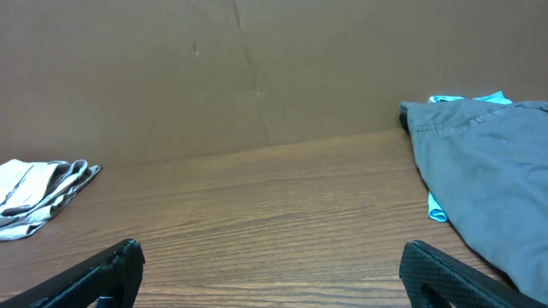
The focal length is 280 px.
How far do I shift left or right to line up with the grey garment near column 488, row 171?
A: right 26.7 cm B: left 26.7 cm
Answer: A
What's the camera's distance to the grey garment near column 488, row 171?
A: 67.8 cm B: 34.0 cm
Answer: B
